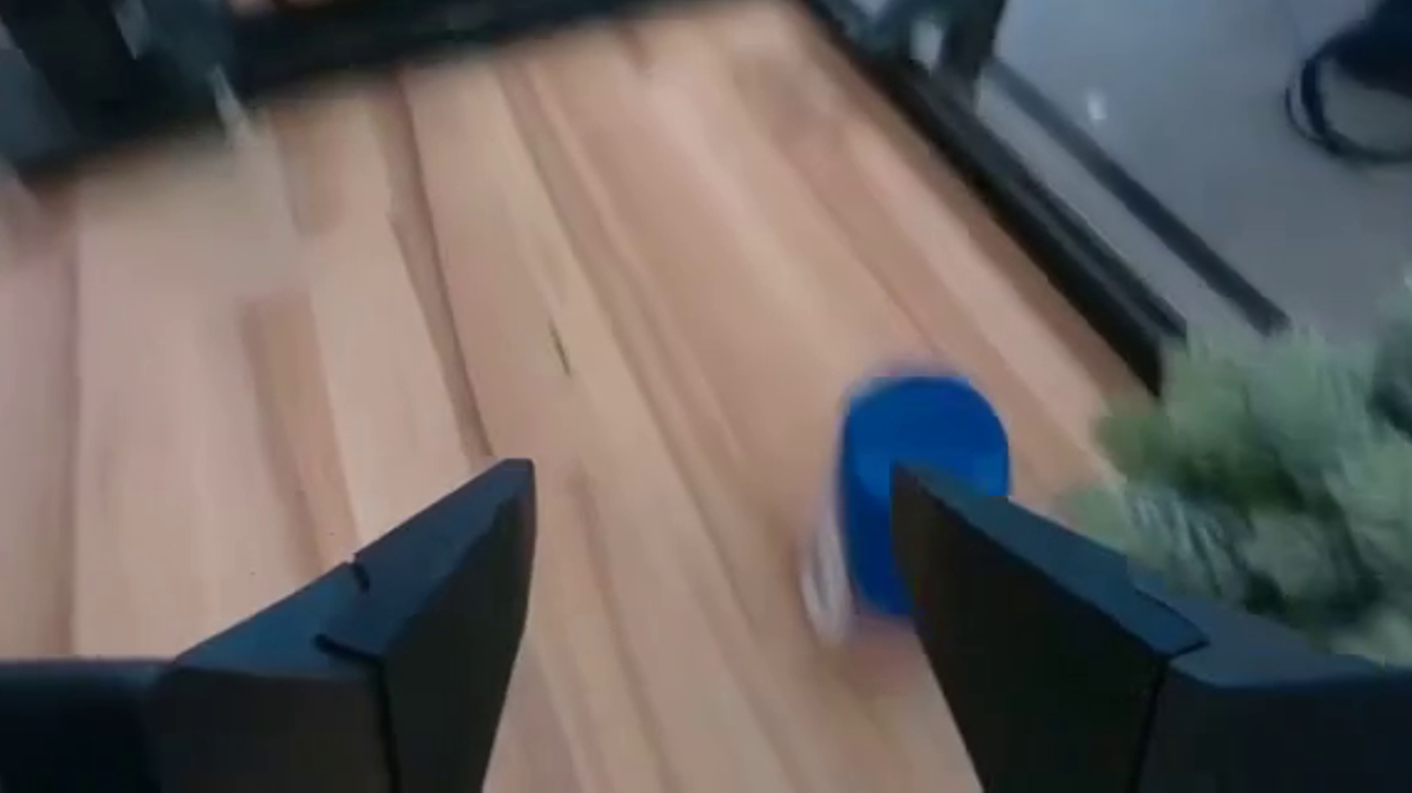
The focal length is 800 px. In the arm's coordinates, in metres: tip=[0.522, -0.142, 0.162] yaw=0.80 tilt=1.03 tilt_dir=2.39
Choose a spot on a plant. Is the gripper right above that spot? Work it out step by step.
Plant: pixel (1276, 504)
Going straight down, the gripper lands at: (698, 754)
Error right in the image ≈ 0.123 m
Error up in the image ≈ 0.027 m
Image right, in the arm's axes = (cos(yaw), sin(yaw)) = (cos(0.80), sin(0.80)) = (0.697, 0.717)
Image up, in the arm's axes = (-sin(yaw), cos(yaw)) = (-0.717, 0.697)
Move = error right × image right + error up × image up = 0.123 × (0.697, 0.717) + 0.027 × (-0.717, 0.697) = (0.066, 0.107) m
New position = tip + move = (0.522, -0.142) + (0.066, 0.107) = (0.588, -0.035) m
Length of the move = √(0.066² + 0.107²) = 0.126 m
Lined up (within 0.02 m)? 0.126 ≥ 0.02, so no
